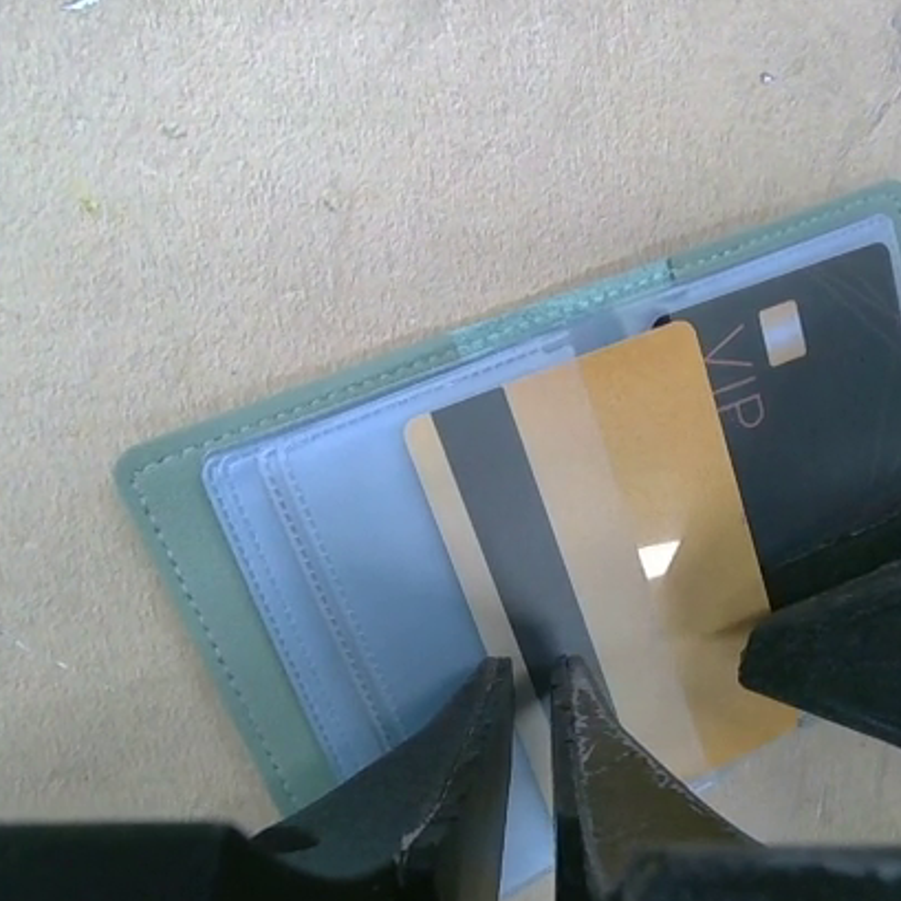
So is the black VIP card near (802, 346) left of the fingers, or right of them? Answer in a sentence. That's right.
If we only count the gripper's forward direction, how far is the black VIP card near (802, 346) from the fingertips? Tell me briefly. 5.6 cm from the fingertips.
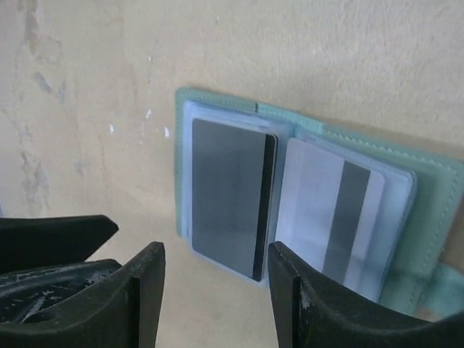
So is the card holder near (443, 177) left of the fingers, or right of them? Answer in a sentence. That's right.
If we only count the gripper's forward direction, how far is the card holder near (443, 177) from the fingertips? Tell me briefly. 1.1 cm from the fingertips.
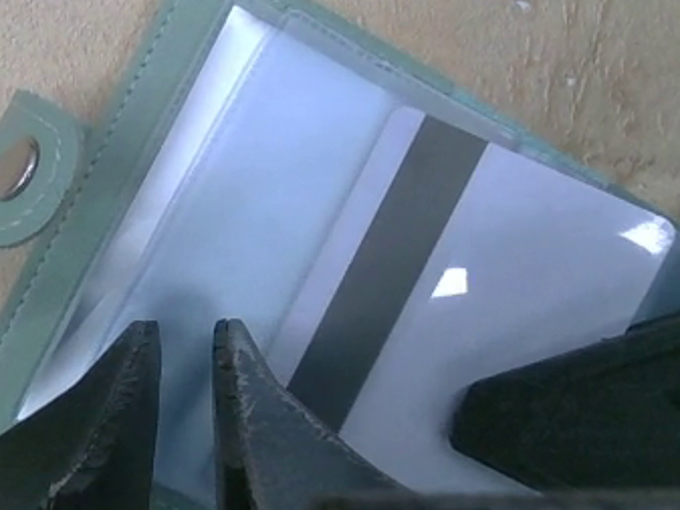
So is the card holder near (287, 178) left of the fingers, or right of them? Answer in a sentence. That's right.
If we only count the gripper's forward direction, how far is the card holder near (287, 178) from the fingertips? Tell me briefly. 2.5 cm from the fingertips.
